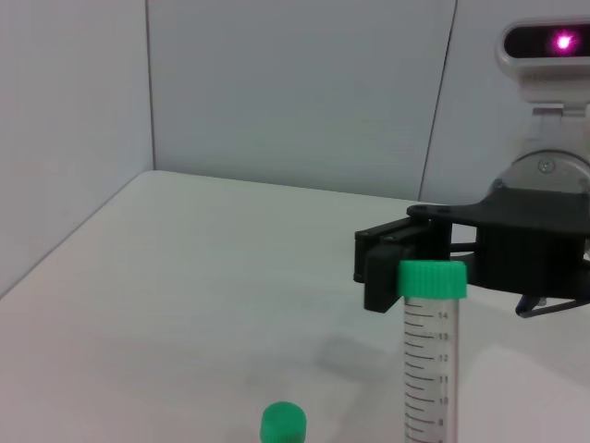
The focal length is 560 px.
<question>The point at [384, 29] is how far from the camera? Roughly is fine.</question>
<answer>69 cm</answer>
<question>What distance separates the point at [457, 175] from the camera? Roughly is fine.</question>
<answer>76 cm</answer>
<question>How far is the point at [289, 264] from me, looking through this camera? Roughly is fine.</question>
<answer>60 cm</answer>
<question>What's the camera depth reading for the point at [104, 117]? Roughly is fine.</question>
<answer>65 cm</answer>
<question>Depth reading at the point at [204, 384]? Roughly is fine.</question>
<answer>43 cm</answer>
